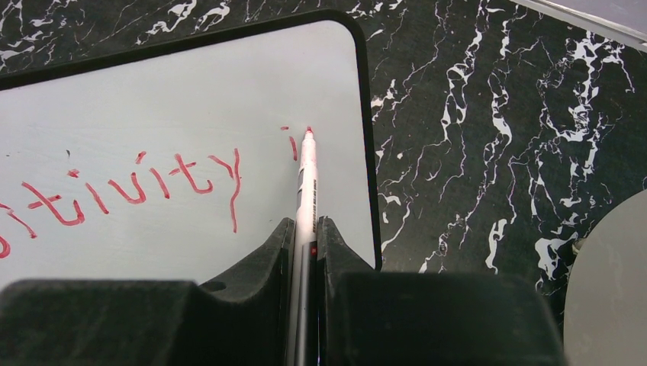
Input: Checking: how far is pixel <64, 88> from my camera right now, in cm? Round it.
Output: 15
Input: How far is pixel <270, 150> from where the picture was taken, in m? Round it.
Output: 0.18
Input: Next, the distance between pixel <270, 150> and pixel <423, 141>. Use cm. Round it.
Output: 21
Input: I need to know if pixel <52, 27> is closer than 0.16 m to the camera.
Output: no
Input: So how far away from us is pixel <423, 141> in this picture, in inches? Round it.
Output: 14
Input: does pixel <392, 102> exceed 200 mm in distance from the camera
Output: yes
